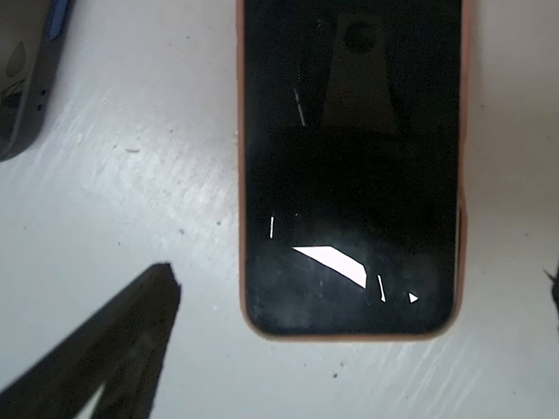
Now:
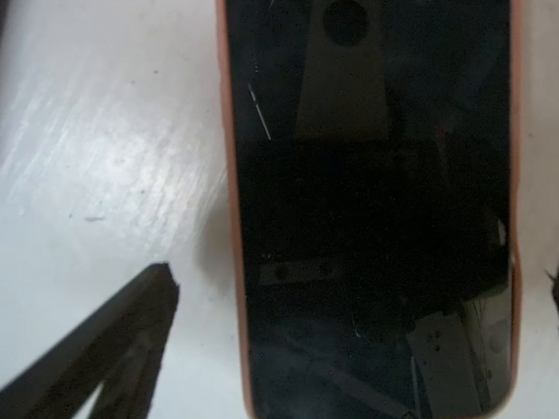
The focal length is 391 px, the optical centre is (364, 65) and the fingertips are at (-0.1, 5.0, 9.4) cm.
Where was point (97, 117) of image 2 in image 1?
[140, 70]
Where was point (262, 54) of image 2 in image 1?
[270, 26]
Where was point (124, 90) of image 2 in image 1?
[163, 51]
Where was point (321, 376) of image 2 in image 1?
[301, 288]
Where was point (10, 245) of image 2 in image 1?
[68, 166]
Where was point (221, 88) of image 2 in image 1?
[237, 51]
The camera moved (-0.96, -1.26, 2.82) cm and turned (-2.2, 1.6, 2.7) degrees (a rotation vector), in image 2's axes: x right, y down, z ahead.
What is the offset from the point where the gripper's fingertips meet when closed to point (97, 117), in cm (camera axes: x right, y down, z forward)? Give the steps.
In image 1: (140, 70)
Lens distortion: small
Without the rotation = (140, 70) rotated by (2.2, -1.6, -2.7) degrees = (125, 66)
Shift in y = 66 − 117 = -51 px
Pixels from centre = 66 − 65 = 1 px
Depth = (focal length × move down − pixels from centre × move ahead) ÷ shift = (391 × (-1.26) − 1 × 2.82) ÷ (-51) = (-492.66 − 2.82) ÷ (-51) = -495.48 ÷ (-51) = 9.7 cm
Right of the camera = (x − centre x) × depth ÷ focal length = (97 − 364) × 9.7 ÷ 391 = -6.6 cm
Down from the camera = (y − centre y) × depth ÷ focal length = (117 − 65) × 9.7 ÷ 391 = 1.3 cm
Offset = (right, down, depth) − fingertips = (-6.6, 1.3, 9.7) − (-0.1, 5.0, 9.4) = (-6.5, -3.7, 0.3) cm
Between the fingers? no
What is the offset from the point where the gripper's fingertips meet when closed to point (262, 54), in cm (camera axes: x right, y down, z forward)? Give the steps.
In image 1: (270, 26)
Lens distortion: small
Without the rotation = (270, 26) rotated by (2.2, -1.6, -2.7) degrees = (256, 15)
Shift in y = 15 − 54 = -39 px
Pixels from centre = 15 − 65 = -50 px
Depth = (focal length × move down − pixels from centre × move ahead) ÷ shift = (391 × (-1.26) − (-50) × 2.82) ÷ (-39) = (-492.66 − (-141)) ÷ (-39) = -351.66 ÷ (-39) = 9.0 cm
Right of the camera = (x − centre x) × depth ÷ focal length = (262 − 364) × 9.0 ÷ 391 = -2.3 cm
Down from the camera = (y − centre y) × depth ÷ focal length = (54 − 65) × 9.0 ÷ 391 = -0.3 cm
Offset = (right, down, depth) − fingertips = (-2.3, -0.3, 9.0) − (-0.1, 5.0, 9.4) = (-2.2, -5.3, -0.4) cm
Between the fingers? no
